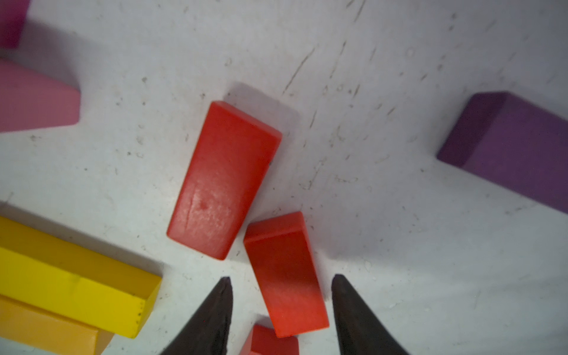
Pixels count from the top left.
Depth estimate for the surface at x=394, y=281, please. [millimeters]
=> 114 mm
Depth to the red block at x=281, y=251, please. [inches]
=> 3.6 in
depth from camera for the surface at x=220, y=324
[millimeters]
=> 80 mm
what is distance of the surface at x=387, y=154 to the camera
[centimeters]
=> 9.2 cm
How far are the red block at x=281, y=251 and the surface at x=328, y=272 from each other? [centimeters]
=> 3.9 cm
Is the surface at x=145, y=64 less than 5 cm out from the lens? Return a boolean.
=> False
